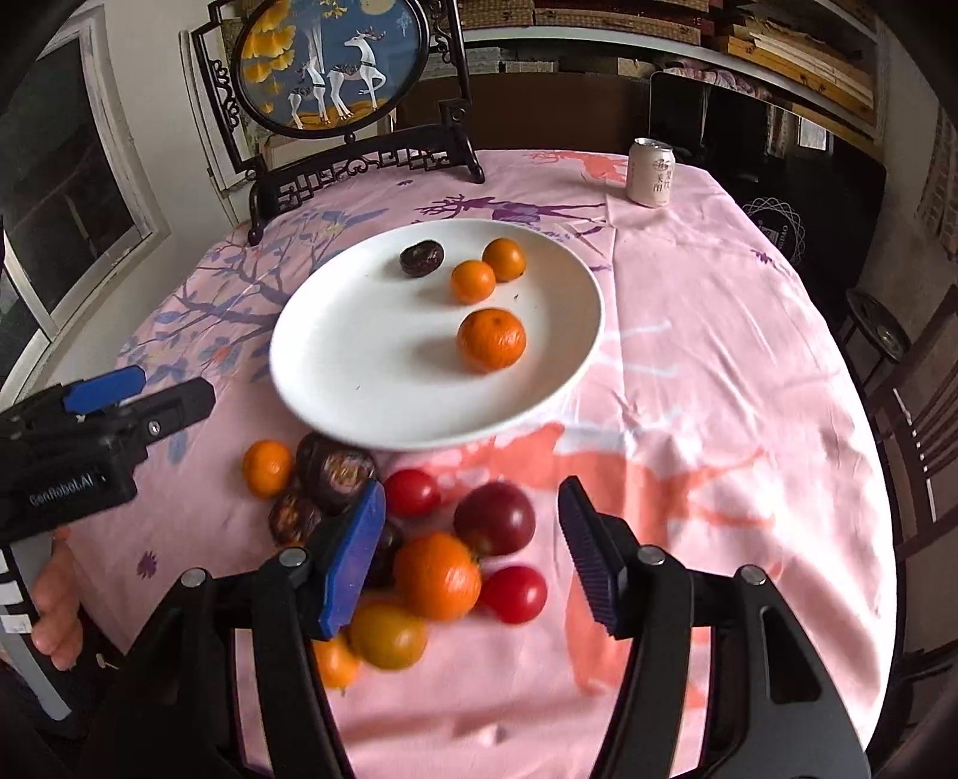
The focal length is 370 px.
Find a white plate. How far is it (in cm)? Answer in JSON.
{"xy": [360, 372], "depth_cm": 26.4}
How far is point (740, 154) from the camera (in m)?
1.555
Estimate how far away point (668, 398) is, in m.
0.226
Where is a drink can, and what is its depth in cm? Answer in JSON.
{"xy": [650, 172], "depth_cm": 37.6}
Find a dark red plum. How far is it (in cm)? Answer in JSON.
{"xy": [494, 519], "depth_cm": 16.2}
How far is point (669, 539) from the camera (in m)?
0.168
